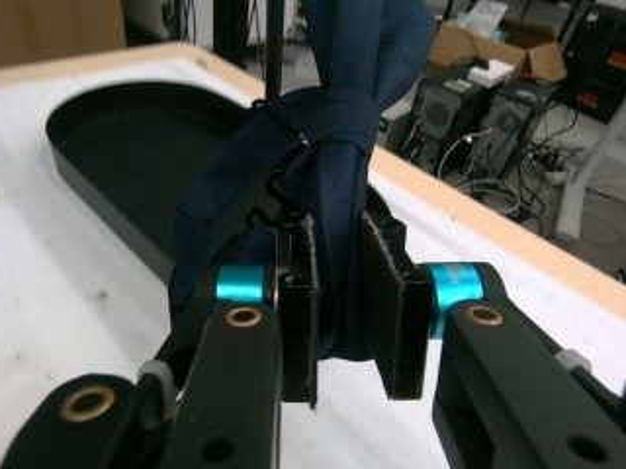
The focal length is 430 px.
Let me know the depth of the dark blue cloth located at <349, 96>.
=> Estimated at 9.0 cm.
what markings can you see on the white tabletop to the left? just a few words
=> a few small dark smudges
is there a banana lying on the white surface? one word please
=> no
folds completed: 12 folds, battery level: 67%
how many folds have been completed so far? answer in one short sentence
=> 12 folds have been completed.
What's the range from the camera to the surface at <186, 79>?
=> Maybe 48.3 cm.
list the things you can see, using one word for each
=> gripper, cloth, tray, table, box, cables
